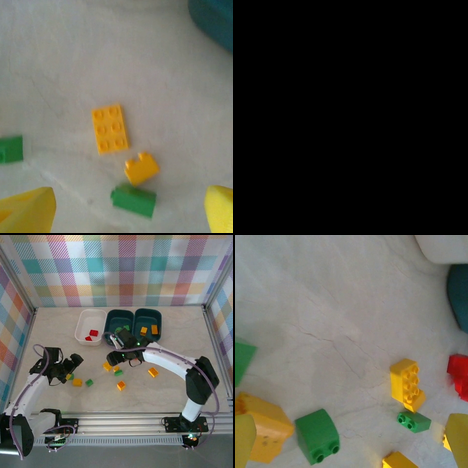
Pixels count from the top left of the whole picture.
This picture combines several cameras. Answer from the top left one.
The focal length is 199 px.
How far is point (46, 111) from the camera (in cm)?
23.9
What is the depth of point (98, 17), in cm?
23.5
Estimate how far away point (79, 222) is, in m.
0.222
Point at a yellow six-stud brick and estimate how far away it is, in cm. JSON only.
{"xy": [110, 129], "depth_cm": 20.2}
